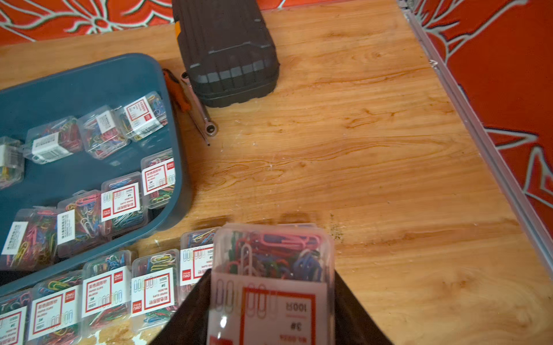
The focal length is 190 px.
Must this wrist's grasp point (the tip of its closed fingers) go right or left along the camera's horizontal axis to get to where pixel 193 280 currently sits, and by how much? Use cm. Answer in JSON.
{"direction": "left", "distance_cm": 8.7}

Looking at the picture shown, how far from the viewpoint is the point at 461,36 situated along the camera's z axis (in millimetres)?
372

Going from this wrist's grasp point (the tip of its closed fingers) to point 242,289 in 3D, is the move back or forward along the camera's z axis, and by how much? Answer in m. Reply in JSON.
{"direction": "back", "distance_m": 0.024}

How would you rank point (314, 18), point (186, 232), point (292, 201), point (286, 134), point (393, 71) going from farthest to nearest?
point (314, 18), point (393, 71), point (286, 134), point (292, 201), point (186, 232)

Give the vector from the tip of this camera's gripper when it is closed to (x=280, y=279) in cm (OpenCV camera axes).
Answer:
(0.3, -1.3, -2.4)

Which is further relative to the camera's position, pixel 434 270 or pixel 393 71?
pixel 393 71

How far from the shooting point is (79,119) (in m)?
0.304

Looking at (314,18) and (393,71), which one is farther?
(314,18)

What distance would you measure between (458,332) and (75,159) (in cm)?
55.6

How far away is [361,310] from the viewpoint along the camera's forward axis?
6.8 cm

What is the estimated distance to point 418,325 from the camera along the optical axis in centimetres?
21.6

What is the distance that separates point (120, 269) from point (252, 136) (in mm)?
230

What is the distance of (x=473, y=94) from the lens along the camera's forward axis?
0.366m

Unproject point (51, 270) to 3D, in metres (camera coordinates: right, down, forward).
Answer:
(-0.208, 0.091, 0.184)

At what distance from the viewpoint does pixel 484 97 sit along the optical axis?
1.143ft

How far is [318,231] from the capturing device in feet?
0.250

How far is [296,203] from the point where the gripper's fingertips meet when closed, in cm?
17.7

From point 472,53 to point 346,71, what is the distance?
23.9 centimetres

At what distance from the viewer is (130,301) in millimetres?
215

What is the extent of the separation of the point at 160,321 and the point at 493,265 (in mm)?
391

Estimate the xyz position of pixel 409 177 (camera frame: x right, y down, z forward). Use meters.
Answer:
(0.199, 0.012, 0.276)

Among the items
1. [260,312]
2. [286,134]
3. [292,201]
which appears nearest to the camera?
[260,312]

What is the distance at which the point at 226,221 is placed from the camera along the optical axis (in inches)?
10.35

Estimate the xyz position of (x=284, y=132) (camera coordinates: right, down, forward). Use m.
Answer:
(0.021, -0.054, 0.310)

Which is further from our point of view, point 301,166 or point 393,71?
point 393,71

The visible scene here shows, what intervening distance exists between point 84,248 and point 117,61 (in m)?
0.242

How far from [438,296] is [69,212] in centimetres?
46.3
